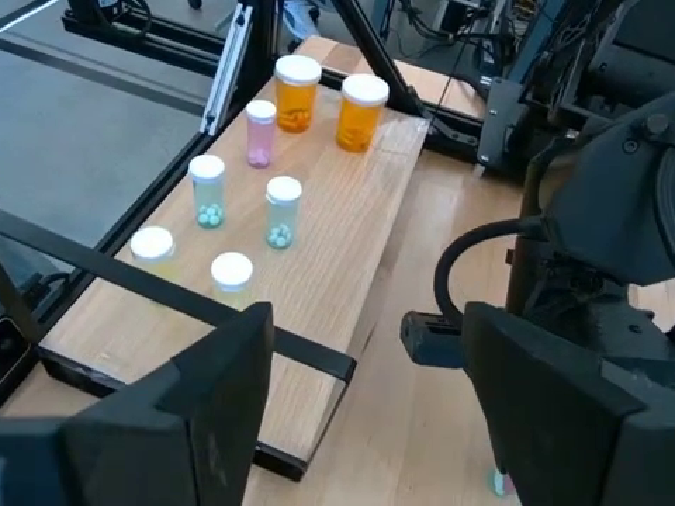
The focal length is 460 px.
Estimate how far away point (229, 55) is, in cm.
52.2
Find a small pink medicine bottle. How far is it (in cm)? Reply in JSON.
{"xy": [260, 107], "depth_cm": 40.4}
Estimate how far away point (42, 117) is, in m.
1.679
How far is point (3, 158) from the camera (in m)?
1.526
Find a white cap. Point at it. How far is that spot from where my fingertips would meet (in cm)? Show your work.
Where the fingertips would meet: at (371, 329), depth ~ 10.9 cm
White cap: at (297, 69), depth ~ 44.9 cm
Forward = object depth - fingertip depth = 44.9 - 10.9 = 34.0 cm
Right of the fingertips ~ -3.9 cm
Down from the fingertips ~ -19.8 cm
Distance = sqrt(forward**2 + right**2 + down**2) = sqrt(34.0**2 + (-3.9)**2 + (-19.8)**2) = 39.5 cm
